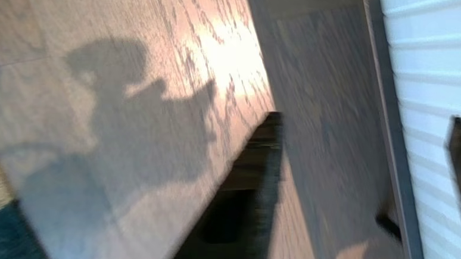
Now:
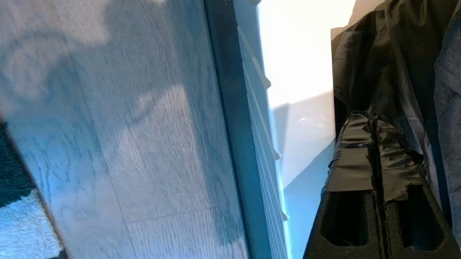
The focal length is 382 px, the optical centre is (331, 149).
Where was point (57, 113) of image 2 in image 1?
[68, 182]
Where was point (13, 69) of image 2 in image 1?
[24, 145]
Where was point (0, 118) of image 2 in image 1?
[13, 195]
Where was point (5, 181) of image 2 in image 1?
out of view
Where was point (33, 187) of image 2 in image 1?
out of view
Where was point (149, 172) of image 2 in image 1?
[162, 230]
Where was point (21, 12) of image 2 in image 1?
[29, 90]
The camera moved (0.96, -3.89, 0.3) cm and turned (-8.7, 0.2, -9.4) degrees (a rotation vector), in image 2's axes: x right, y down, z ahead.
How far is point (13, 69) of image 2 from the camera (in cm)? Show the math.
Same point in image 1: (24, 145)
Lens distortion: small
Corrected for the turn = (24, 145) rotated by (8.7, -0.2, 9.4) degrees = (24, 35)
Parallax in y = 35 - 69 = -34 px
Pixels from centre = 35 - 149 = -114 px
Depth = (focal length * move down - pixels from centre * move ahead) / parallax = (382 * (-3.89) - (-114) * 0.3) / (-34) = (-1485.98 - (-34.2)) / (-34) = -1451.78 / (-34) = 42.7 cm
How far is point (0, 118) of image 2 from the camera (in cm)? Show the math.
Same point in image 1: (13, 195)
Lens distortion: too large to triangulate
Estimated depth: about 44.2 cm
